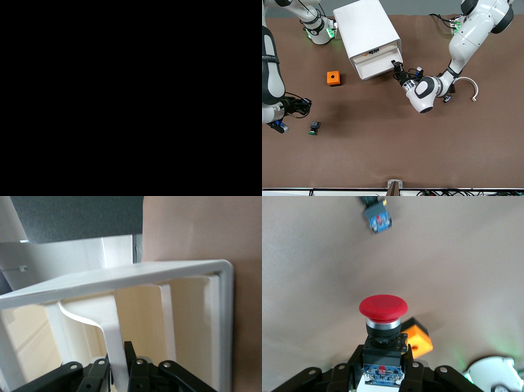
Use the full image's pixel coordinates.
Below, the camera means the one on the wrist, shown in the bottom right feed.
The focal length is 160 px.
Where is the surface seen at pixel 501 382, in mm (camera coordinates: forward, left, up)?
(512, -350, -288)

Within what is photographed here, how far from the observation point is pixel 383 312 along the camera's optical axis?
0.12 meters

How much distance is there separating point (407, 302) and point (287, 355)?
0.41 meters

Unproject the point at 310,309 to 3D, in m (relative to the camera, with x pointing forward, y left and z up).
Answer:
(0.391, 0.207, -0.038)

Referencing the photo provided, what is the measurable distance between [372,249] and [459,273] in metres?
0.20

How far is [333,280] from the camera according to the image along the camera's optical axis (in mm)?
348

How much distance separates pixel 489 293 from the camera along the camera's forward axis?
404 millimetres

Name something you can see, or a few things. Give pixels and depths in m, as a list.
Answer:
- red button [383,311]: 0.124 m

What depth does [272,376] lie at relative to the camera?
0.55 meters

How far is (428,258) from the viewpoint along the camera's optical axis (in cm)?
33.4

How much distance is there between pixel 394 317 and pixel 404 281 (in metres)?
0.24

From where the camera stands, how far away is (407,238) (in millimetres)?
306

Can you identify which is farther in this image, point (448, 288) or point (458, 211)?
point (448, 288)

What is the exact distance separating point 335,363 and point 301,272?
34.9cm

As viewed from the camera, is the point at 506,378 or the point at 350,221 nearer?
the point at 350,221

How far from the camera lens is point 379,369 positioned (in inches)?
5.33

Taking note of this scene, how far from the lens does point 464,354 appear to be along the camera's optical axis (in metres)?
0.57

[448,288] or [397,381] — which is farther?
[448,288]
